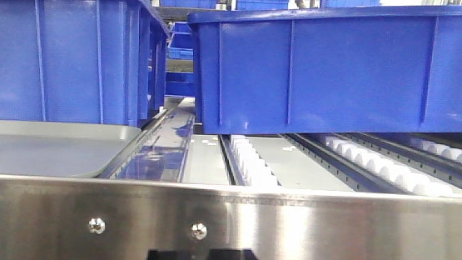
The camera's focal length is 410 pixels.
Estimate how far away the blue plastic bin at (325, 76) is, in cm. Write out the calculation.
True span ~ 16.7 cm
Opposite edges: (325, 9), (326, 130)
Span in the image = sqrt((326 - 325)**2 + (130 - 9)**2) = 121 px
Distance = focal length * true span / span in the image = 410 * 16.7 / 121 = 56.6 cm
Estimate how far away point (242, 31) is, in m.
0.569
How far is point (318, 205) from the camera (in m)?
0.224
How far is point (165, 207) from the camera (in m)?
0.227
